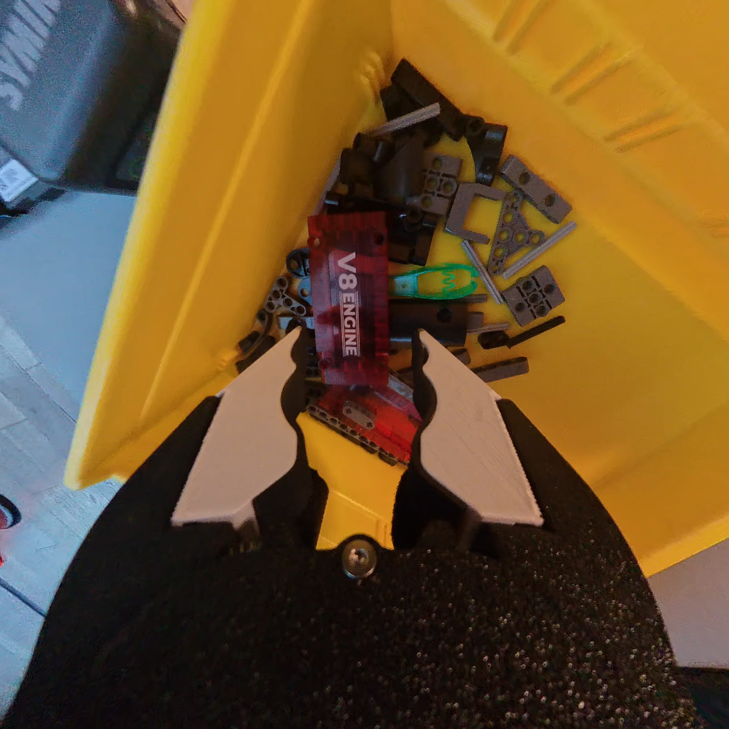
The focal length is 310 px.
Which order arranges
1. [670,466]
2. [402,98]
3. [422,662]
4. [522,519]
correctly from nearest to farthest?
[422,662]
[522,519]
[402,98]
[670,466]

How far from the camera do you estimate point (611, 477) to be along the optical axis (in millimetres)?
212

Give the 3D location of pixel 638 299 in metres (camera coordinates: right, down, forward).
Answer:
(0.147, -0.035, 0.164)

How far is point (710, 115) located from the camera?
0.242 ft

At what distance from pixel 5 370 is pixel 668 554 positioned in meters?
1.67

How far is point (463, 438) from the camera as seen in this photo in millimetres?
80

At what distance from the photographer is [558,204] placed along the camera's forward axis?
142mm

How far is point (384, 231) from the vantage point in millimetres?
145

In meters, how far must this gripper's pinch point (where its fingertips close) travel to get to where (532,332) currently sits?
0.10

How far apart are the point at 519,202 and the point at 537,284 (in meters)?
0.04

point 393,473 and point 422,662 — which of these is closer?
point 422,662

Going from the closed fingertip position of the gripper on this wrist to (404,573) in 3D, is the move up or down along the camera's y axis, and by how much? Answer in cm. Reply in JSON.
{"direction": "down", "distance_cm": 4.9}

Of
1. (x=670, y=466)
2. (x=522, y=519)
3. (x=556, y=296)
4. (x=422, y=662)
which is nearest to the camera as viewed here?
(x=422, y=662)

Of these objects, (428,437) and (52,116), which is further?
(52,116)

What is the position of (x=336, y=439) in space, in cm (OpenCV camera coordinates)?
(-2.0, 5.2, 21.2)

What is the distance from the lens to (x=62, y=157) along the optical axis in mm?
112

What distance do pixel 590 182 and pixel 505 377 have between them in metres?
0.10

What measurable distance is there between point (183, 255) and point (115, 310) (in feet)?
0.08

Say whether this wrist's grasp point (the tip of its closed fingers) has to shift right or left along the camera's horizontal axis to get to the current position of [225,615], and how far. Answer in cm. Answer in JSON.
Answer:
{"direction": "left", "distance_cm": 2.1}

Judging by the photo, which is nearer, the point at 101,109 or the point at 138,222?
the point at 138,222

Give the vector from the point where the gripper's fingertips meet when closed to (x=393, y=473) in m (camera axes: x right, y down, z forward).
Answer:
(0.021, 0.093, 0.068)

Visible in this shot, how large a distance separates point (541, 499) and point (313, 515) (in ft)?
0.40

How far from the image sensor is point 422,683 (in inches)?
1.56

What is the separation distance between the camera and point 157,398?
13.4 centimetres

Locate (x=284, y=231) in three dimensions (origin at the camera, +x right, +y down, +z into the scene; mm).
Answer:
(-38, -63, 145)

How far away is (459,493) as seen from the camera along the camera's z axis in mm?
67

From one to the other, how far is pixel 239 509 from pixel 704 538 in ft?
0.80
